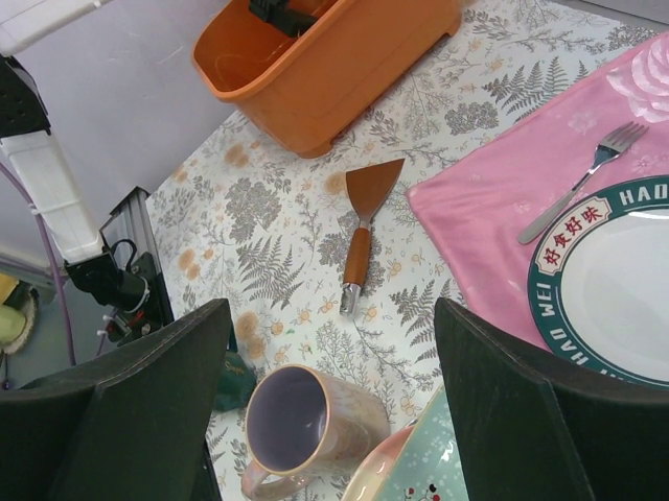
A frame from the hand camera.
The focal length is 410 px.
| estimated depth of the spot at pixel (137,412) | 3 inches |
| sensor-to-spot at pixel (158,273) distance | 29 inches |
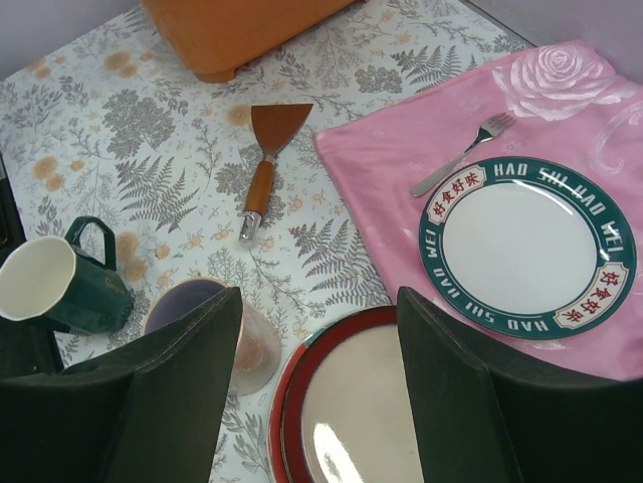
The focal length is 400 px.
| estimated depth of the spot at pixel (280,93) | 22 inches |
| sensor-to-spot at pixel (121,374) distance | 3 inches |
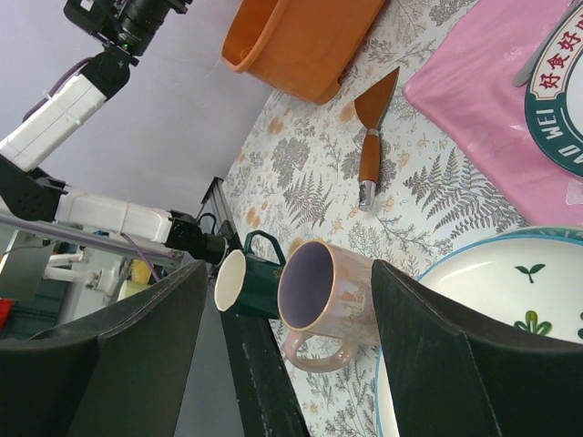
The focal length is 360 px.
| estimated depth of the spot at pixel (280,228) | 25 inches |
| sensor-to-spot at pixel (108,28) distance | 22 inches |
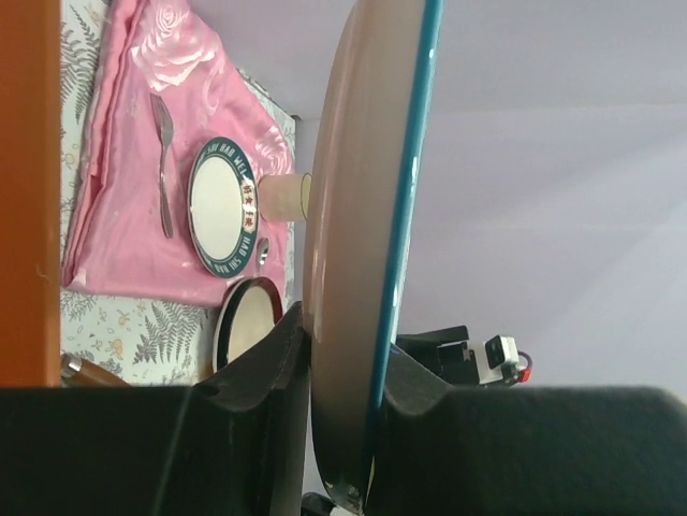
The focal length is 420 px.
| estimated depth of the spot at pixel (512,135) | 35 inches |
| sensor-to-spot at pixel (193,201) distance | 21 inches |
